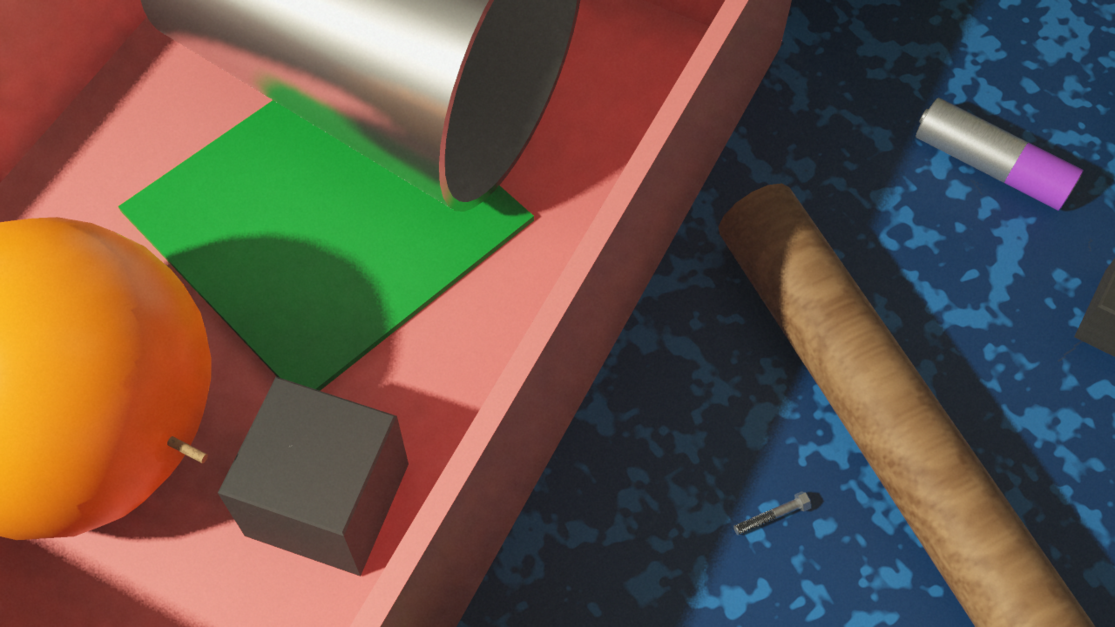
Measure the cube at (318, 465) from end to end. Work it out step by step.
Real size ≈ 4.5 cm
Opposite edges: (282, 549), (347, 399)
Size in pixels = sqrt((347 - 282)^2 + (549 - 399)^2) = 163 px
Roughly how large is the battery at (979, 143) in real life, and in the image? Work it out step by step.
Real size ≈ 5.1 cm
Opposite edges: (922, 114), (1072, 191)
Size in pixels = sqrt((1072 - 922)^2 + (191 - 114)^2) = 169 px
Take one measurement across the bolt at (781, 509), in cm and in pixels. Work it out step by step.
Real size ≈ 2.2 cm
Opposite edges: (734, 528), (810, 498)
Size in pixels = sqrt((810 - 734)^2 + (528 - 498)^2) = 82 px
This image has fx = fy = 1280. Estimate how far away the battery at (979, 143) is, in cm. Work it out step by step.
Distance from the camera = focal length * real size / size in pixels = 1280 * 5.1 / 169 = 38.6 cm
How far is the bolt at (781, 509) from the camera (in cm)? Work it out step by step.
Distance from the camera = focal length * real size / size in pixels = 1280 * 2.2 / 82 = 34.3 cm
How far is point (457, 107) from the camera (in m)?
0.41
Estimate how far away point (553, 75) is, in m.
0.41
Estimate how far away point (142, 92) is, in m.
0.42
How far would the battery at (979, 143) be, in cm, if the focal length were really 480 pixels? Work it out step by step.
Distance from the camera = focal length * real size / size in pixels = 480 * 5.1 / 169 = 14.5 cm
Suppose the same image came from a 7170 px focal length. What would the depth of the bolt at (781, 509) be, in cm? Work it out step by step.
Distance from the camera = focal length * real size / size in pixels = 7170 * 2.2 / 82 = 192.4 cm
